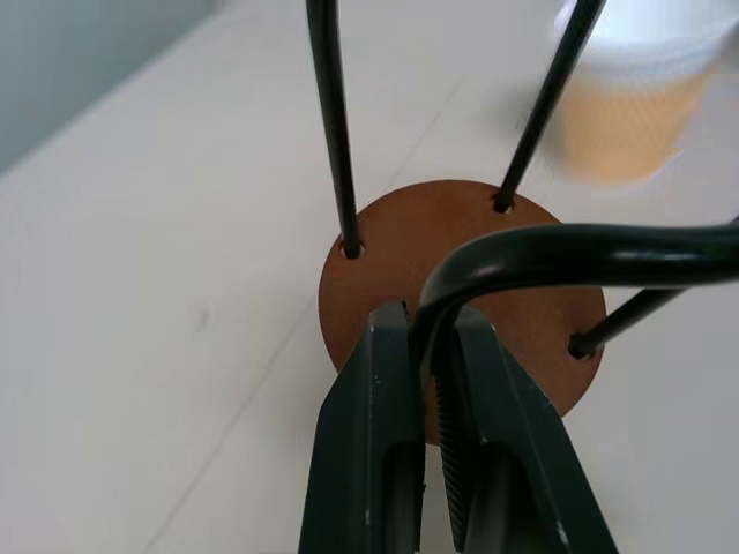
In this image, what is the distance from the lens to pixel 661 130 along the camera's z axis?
0.229 metres

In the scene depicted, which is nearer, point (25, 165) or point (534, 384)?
point (534, 384)

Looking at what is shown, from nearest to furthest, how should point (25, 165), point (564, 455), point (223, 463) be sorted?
point (564, 455), point (223, 463), point (25, 165)

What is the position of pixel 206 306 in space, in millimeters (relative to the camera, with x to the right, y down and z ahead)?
(-97, 16, 270)

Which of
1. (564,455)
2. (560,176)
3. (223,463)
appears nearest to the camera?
(564,455)

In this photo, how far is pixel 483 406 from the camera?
63 millimetres

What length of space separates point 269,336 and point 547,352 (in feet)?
0.550

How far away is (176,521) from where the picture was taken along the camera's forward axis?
0.200m

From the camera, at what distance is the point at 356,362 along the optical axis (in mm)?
71

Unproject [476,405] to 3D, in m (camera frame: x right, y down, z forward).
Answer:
(0.015, 0.018, 0.063)

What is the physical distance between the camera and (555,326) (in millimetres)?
114

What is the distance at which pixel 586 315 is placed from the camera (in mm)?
114

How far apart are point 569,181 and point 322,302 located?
0.655 feet

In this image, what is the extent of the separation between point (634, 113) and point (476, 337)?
0.199 metres

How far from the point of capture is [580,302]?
4.53 inches

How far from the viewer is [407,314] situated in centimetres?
8.3

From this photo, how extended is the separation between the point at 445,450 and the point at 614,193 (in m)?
0.236

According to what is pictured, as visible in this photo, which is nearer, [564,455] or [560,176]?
[564,455]

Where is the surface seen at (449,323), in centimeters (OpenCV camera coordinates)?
(1.2, 0.7, 7.0)

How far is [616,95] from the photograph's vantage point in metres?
0.206

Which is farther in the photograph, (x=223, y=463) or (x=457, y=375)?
(x=223, y=463)

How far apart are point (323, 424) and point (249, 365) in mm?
185
